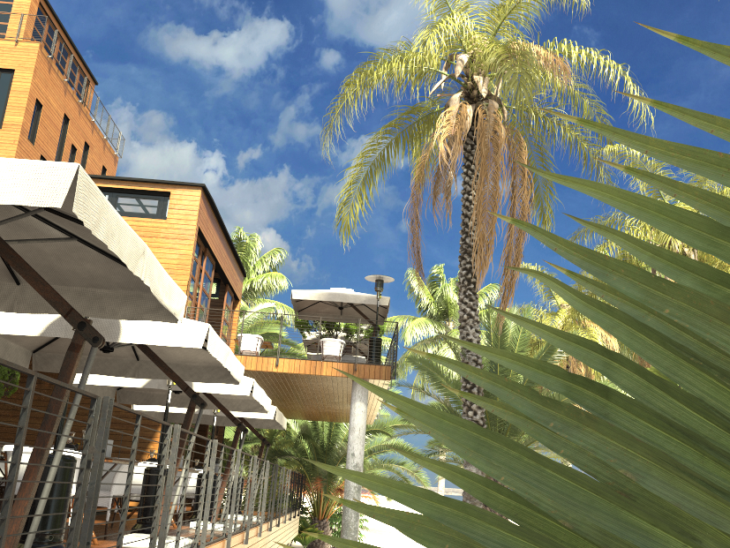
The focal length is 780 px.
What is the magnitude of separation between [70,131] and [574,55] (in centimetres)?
2311

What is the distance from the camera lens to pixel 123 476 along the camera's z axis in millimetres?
8102

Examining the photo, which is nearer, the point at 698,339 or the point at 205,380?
the point at 698,339

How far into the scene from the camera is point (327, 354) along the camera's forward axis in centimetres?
1876

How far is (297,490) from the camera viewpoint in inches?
823

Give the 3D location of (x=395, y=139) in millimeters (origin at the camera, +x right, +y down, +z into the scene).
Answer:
(678, -2941, 17079)

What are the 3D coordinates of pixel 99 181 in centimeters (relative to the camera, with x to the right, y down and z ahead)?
(-606, -212, 1798)

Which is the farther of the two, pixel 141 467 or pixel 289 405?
pixel 289 405

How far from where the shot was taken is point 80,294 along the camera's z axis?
567cm

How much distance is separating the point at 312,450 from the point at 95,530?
22.0 m

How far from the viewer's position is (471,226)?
14641 mm

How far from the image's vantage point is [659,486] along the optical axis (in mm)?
402

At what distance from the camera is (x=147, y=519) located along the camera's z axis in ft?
28.7

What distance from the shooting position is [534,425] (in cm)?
52

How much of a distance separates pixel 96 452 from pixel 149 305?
5.84 ft

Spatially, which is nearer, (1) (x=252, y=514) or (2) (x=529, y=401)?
(2) (x=529, y=401)

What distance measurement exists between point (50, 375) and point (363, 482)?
17.6 m

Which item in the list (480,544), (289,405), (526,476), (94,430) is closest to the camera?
(526,476)

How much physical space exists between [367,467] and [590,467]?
100ft

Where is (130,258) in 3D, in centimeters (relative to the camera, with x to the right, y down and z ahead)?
(-126, -8, 423)

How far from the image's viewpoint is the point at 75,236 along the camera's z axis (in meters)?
5.11

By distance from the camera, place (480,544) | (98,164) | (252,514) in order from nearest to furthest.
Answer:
(480,544), (252,514), (98,164)

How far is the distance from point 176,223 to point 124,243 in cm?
1403
